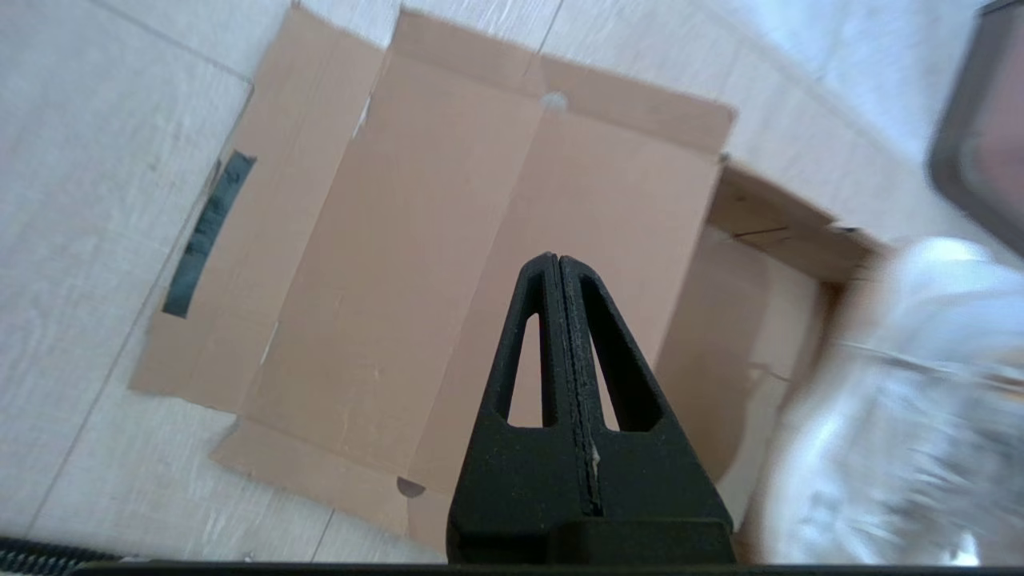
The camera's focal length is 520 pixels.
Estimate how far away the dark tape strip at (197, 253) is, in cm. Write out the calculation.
True size ≈ 14.3 cm
Opposite edges: (171, 313), (242, 154)
Size in pixels = sqrt((242 - 171)^2 + (313 - 154)^2) = 174 px
Depth = focal length * true size / size in pixels = 520 * 14.3 / 174 = 42.7 cm
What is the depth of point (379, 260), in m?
0.437
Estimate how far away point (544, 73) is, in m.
0.453
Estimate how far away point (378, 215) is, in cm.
44.2
